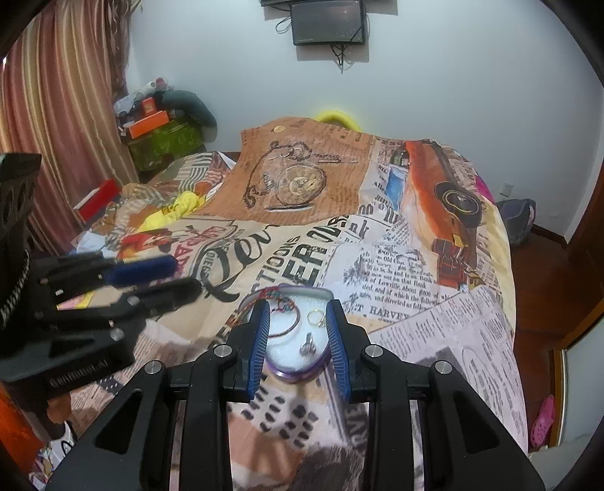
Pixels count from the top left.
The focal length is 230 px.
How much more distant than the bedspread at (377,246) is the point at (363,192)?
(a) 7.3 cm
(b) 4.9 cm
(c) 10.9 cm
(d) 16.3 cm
(d)
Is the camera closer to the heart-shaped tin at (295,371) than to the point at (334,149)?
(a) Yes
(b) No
(a)
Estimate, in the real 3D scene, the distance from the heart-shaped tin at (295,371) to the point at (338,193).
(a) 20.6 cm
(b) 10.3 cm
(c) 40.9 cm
(c)
